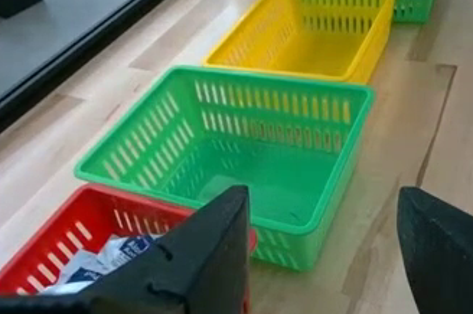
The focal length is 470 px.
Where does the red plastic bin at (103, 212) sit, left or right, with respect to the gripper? left
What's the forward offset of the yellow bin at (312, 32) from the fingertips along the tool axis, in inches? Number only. 13.8
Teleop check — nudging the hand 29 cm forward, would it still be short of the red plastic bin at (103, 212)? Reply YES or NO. NO.
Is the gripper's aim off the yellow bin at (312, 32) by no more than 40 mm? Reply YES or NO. YES.
